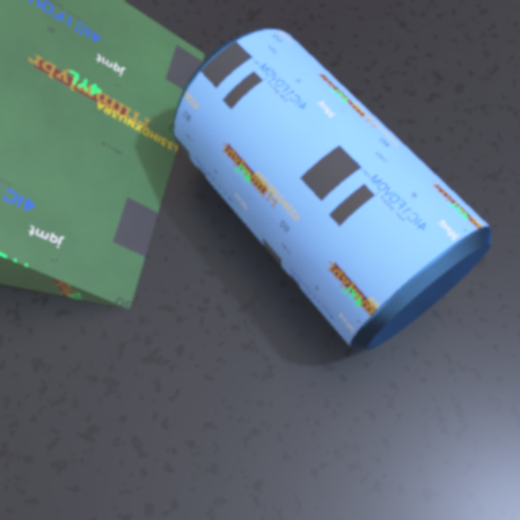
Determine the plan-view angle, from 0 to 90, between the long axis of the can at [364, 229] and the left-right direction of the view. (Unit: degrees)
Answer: roughly 52 deg
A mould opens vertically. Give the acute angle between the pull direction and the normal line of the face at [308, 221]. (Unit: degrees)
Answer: roughly 49 deg
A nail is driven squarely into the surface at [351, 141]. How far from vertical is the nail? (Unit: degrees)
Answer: roughly 6 deg
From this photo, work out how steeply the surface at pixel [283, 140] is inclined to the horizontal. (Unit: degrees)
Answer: roughly 25 deg
